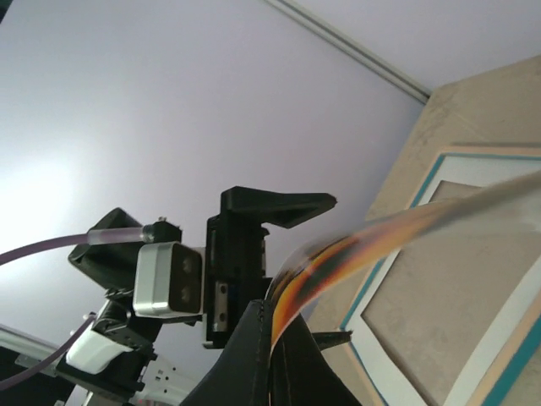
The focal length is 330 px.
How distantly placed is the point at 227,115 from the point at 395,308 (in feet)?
1.851

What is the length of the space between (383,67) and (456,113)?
237mm

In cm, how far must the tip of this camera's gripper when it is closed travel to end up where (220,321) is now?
15.0

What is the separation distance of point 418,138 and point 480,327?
1.598ft

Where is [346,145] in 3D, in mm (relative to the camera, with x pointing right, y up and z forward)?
(197, 146, 864)

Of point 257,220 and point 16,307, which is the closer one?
point 257,220

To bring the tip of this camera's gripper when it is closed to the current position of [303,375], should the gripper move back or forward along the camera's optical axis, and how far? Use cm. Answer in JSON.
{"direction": "back", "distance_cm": 4.1}

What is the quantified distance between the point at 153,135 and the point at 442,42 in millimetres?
659

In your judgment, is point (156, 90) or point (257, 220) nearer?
point (257, 220)

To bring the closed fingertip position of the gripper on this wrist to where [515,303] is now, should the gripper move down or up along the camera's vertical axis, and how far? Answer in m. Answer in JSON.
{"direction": "down", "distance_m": 0.089}

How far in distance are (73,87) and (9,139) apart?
0.609 ft

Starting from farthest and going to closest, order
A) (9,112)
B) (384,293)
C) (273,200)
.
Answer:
1. (9,112)
2. (384,293)
3. (273,200)

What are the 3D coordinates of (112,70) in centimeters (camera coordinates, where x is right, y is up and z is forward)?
(-36.4, 30.1, 75.7)

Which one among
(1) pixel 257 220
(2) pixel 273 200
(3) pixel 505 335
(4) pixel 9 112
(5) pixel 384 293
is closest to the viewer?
(2) pixel 273 200

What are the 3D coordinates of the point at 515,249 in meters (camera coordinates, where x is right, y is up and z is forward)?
(0.318, -0.063, 0.426)

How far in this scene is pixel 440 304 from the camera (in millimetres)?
495

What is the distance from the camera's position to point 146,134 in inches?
31.08

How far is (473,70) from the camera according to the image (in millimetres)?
682

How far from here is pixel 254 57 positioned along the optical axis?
0.802m

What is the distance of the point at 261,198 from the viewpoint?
0.251 metres

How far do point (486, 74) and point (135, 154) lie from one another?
0.783 metres

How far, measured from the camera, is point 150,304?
0.190 metres

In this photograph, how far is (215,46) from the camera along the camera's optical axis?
2.576ft

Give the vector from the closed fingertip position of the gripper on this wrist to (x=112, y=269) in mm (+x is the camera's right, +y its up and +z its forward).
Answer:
(-130, -22, 174)

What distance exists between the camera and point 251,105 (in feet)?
2.680

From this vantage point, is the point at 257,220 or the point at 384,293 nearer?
the point at 257,220

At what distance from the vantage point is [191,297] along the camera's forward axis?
0.215 meters
